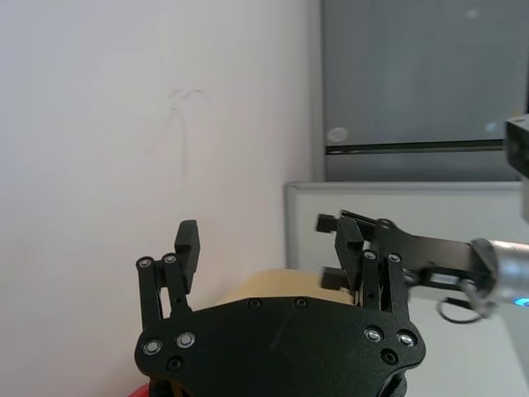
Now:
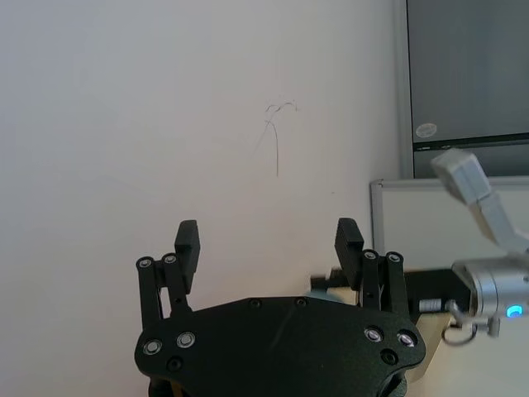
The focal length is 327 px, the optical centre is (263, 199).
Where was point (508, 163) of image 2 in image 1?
[407, 170]
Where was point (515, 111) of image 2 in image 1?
[413, 122]
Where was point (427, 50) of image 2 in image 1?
[340, 56]
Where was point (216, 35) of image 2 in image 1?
out of view
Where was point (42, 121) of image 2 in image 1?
out of view
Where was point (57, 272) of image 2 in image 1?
out of view
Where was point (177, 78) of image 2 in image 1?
out of view
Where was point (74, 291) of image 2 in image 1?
out of view
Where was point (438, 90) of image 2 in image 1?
[349, 96]
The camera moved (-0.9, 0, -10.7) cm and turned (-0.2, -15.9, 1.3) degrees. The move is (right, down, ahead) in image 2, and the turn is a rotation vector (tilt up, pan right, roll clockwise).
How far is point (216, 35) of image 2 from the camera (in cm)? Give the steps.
In image 1: out of view, so can't triangulate
Depth by eye ≈ 50.4 cm
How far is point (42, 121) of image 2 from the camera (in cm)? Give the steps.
In image 1: out of view, so can't triangulate
Depth by eye ≈ 33.2 cm
